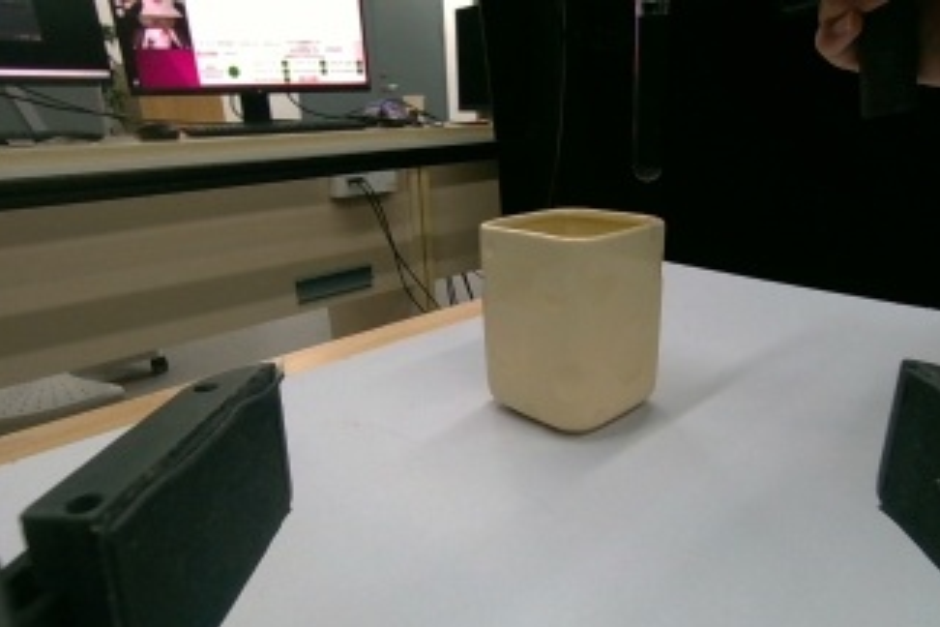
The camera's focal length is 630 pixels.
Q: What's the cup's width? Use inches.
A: About 3.9 inches.
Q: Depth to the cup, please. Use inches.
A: The cup sits about 12.4 inches away.
